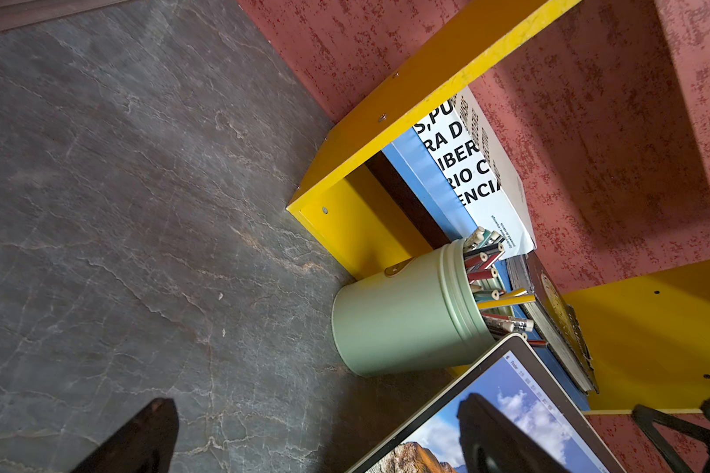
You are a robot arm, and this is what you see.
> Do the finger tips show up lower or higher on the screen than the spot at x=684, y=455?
Higher
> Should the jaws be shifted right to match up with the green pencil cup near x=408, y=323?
Yep
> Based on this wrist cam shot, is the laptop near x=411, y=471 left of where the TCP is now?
Nope
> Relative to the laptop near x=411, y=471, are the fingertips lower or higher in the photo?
Higher
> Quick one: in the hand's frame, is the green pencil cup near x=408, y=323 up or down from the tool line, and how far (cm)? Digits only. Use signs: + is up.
-9.8
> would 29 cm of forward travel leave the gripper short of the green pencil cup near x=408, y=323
Nope
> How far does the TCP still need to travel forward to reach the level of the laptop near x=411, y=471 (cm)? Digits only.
6.5
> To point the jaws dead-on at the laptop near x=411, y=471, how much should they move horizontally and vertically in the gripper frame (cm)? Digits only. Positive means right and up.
7.3, -16.0
